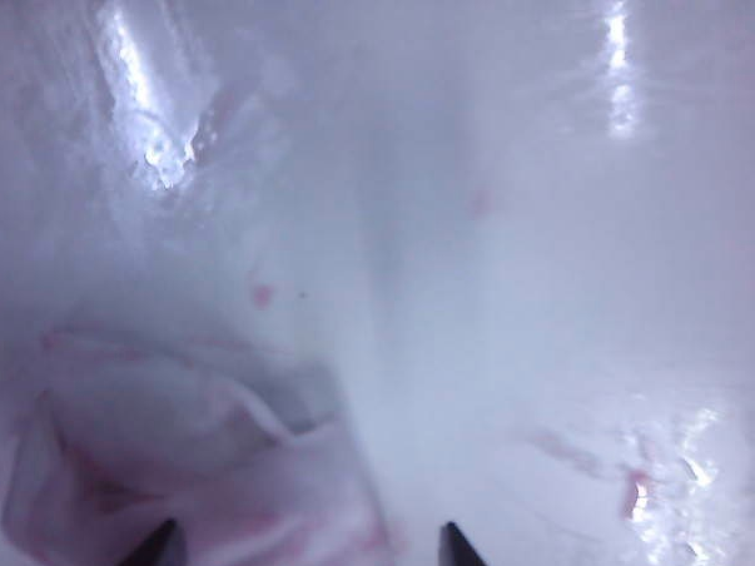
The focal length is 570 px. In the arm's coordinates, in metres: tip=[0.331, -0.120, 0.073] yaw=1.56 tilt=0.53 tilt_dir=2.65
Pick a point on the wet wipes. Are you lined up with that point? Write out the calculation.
Wet wipes: at (193, 476)
Spot straight below the gripper: (274, 440)
Offset right in the image ≈ -0.020 m
Offset up in the image ≈ -0.008 m
Image right, in the arm's axes = (cos(yaw), sin(yaw)) = (cos(1.56), sin(1.56)) = (0.011, 1.000)
Image up, in the arm's axes = (-sin(yaw), cos(yaw)) = (-1.000, 0.011)
Move = offset right × image right + offset up × image up = -0.020 × (0.011, 1.000) + (-0.008) × (-1.000, 0.011) = (0.008, -0.020) m
Target = tip + move = (0.331, -0.120) + (0.008, -0.020) = (0.339, -0.140) m
Distance to move = √(0.008² + (-0.020)²) = 0.022 m
Lined up (within 0.02 m)? 0.022 ≥ 0.02, so no
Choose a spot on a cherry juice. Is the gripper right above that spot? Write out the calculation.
Cherry juice: at (261, 297)
Spot straight below the gripper: (274, 440)
Offset right in the image ≈ -0.004 m
Offset up in the image ≈ 0.036 m
Image right, in the arm's axes = (cos(yaw), sin(yaw)) = (cos(1.56), sin(1.56)) = (0.011, 1.000)
Image up, in the arm's axes = (-sin(yaw), cos(yaw)) = (-1.000, 0.011)
Move = offset right × image right + offset up × image up = -0.004 × (0.011, 1.000) + 0.036 × (-1.000, 0.011) = (-0.036, -0.004) m
Target = tip + move = (0.331, -0.120) + (-0.036, -0.004) = (0.295, -0.124) m
Distance to move = √((-0.036)² + (-0.004)²) = 0.036 m
Lined up (within 0.02 m)? 0.036 ≥ 0.02, so no
